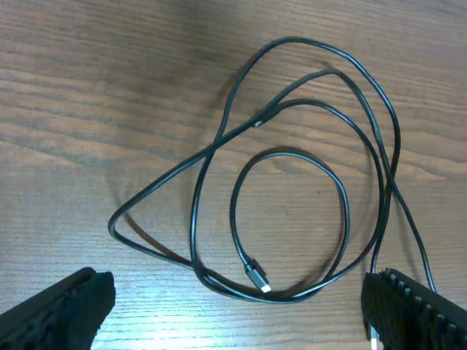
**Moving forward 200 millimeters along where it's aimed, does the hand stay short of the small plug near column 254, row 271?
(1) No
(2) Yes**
(1) No

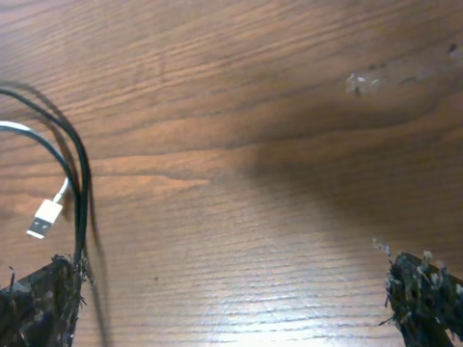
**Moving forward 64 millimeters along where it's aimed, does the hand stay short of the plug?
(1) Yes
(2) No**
(1) Yes

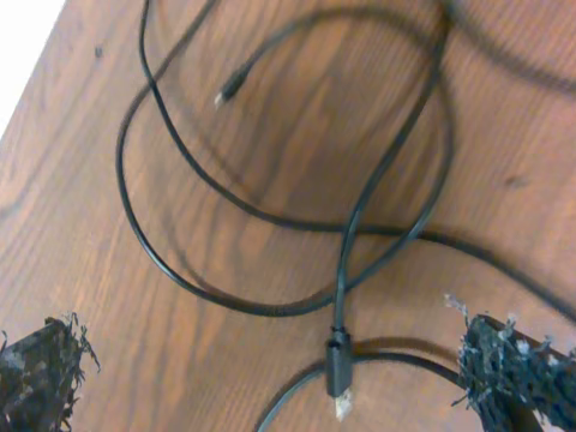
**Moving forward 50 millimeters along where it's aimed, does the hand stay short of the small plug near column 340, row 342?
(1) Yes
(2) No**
(1) Yes

